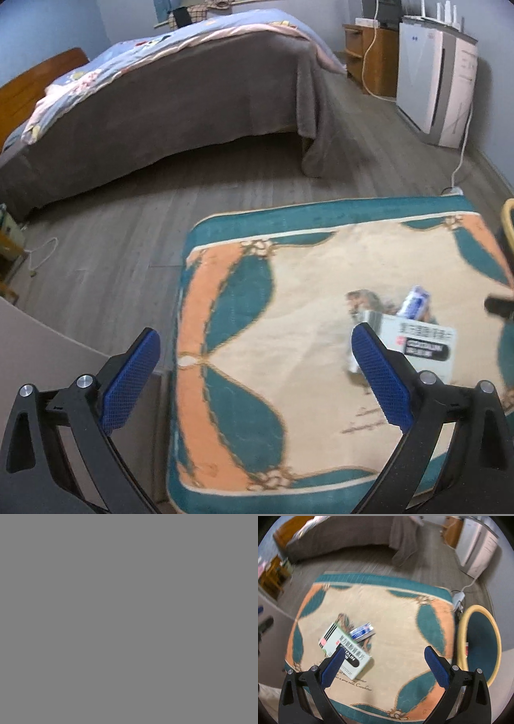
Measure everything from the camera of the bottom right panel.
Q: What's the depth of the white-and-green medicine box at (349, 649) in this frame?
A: 193 millimetres.
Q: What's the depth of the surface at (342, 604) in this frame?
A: 266 millimetres.
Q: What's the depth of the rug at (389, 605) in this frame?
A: 250 millimetres.
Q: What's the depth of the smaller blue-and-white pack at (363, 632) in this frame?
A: 223 millimetres.
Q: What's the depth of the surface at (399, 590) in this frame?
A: 259 millimetres.
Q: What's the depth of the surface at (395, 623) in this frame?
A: 234 millimetres.
